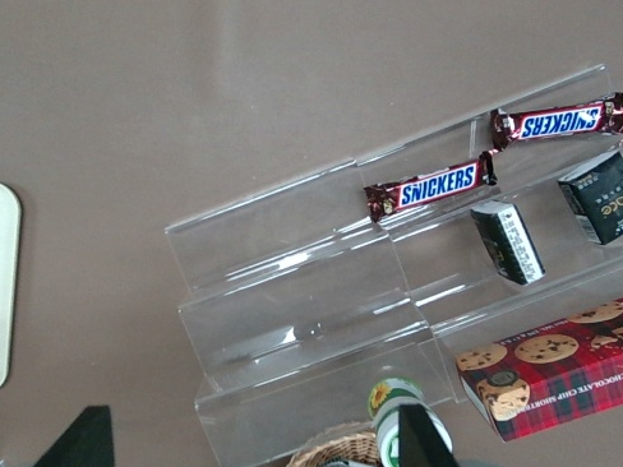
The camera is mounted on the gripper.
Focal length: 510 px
I want to know how far the point at <324, 417> is from the camera. That's 50.8 cm.
I want to know how far the point at <568, 296> is from the camera. That's 55.0 cm.
I want to know how far the point at <123, 378> is from the camera. That's 60.1 cm.
I want to know how far the point at <291, 311> is from the camera. That's 58.3 cm.
